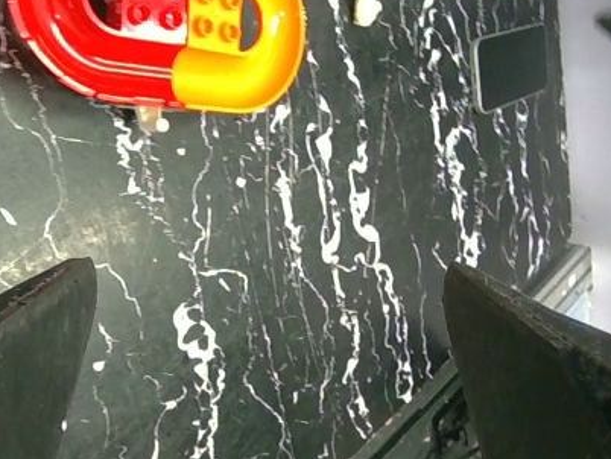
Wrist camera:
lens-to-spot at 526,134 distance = 0.654 metres.
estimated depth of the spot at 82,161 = 0.295 metres.
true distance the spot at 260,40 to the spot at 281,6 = 0.025 metres.
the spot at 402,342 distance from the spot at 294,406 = 0.133 metres.
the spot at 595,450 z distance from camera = 0.083 metres.
